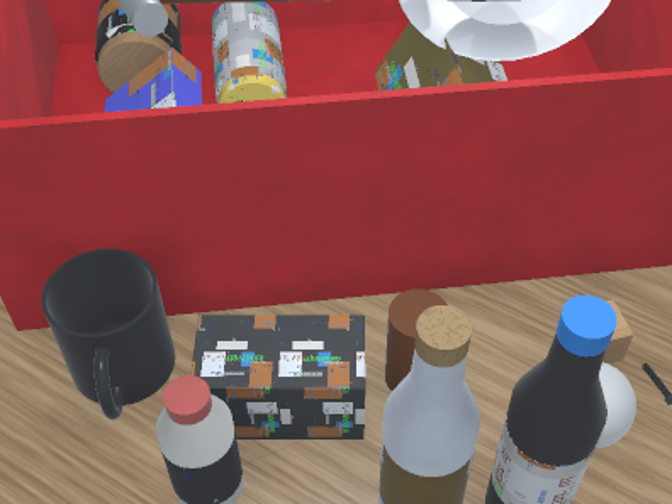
- From this vantage point, how far off is the bottle at x=552, y=426 in inches?
- about 21.3 inches
- What's the camera depth reading for the jar at x=246, y=53 in inches?
- about 35.7 inches
- What's the distance to point x=452, y=338 from the camera position in inches?
- about 19.2 inches
- Looking at this photo, what's the depth of point x=324, y=265 in inches?
- about 30.0 inches
